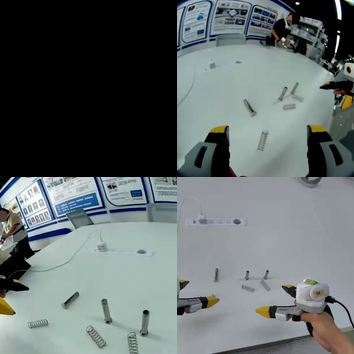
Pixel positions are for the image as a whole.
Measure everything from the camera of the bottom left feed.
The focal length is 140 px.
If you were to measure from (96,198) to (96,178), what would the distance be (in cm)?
39.4

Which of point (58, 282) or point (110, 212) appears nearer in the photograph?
point (58, 282)

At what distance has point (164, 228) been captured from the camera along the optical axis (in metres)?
0.755

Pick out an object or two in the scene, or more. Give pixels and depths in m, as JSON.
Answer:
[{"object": "pins", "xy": [106, 311], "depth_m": 0.243}]

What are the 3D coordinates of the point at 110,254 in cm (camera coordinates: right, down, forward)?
(9.0, -4.5, 54.6)

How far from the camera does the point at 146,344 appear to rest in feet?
0.632

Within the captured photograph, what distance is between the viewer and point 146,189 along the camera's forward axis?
168.8 cm

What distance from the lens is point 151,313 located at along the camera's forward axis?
24.7 cm

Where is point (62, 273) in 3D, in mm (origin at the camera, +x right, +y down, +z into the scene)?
(-100, 27, 514)

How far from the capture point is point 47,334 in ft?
0.864

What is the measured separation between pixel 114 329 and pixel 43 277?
1.231ft

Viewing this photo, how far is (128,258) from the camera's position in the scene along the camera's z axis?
48.4 cm

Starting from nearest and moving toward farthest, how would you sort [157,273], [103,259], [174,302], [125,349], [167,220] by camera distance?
[125,349], [174,302], [157,273], [103,259], [167,220]

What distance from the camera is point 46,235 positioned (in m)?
3.323

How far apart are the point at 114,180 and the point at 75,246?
174.7 centimetres

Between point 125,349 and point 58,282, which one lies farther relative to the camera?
point 58,282

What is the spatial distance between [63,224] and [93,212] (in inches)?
31.36

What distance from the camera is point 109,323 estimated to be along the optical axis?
25.6cm
